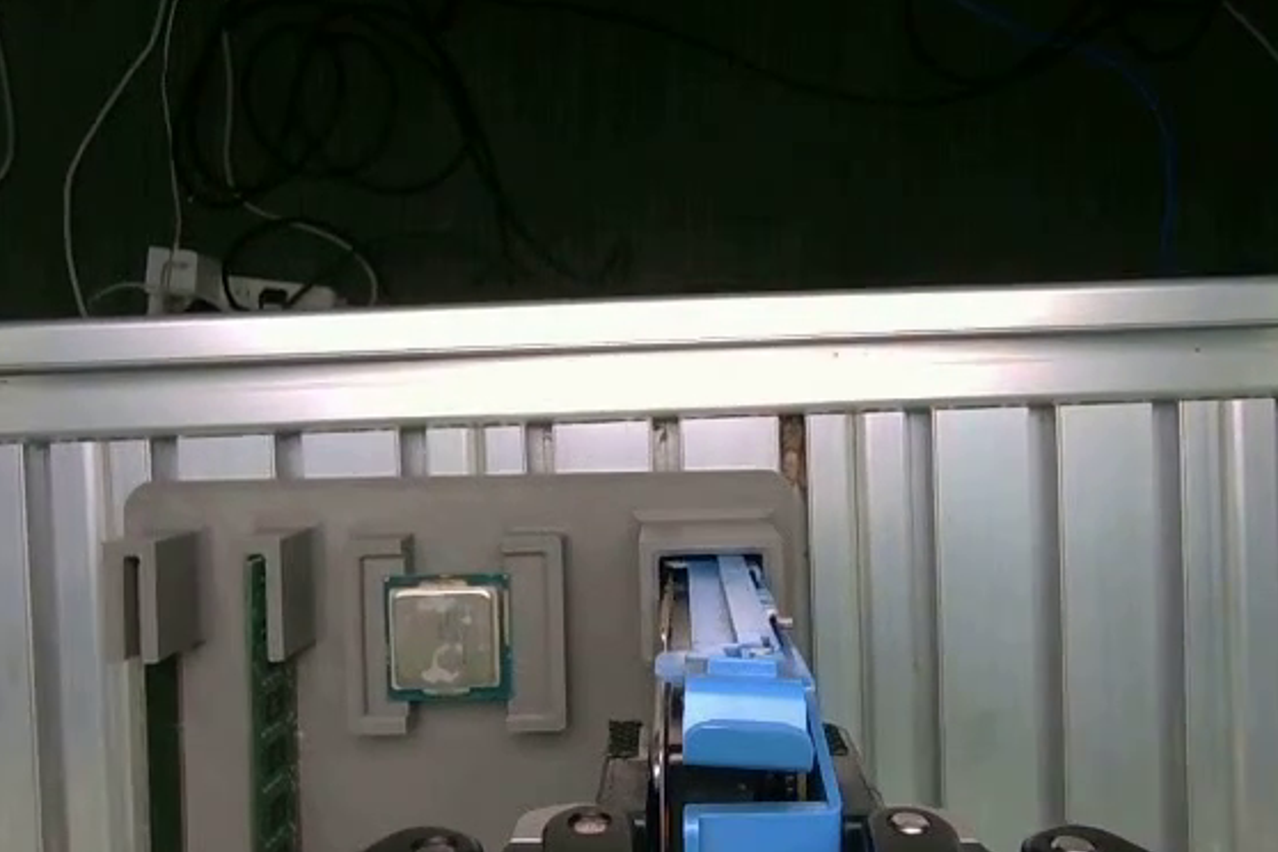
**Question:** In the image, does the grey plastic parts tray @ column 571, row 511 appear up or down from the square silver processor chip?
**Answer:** Up

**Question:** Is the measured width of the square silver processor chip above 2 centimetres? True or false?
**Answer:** True

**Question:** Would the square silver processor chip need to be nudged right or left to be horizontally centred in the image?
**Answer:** Right

